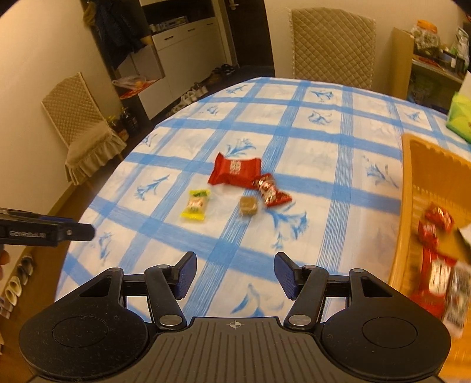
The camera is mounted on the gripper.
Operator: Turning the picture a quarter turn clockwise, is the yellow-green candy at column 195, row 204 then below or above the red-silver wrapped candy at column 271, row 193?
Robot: Above
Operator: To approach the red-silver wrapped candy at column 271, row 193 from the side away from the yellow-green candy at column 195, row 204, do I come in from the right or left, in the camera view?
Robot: Right
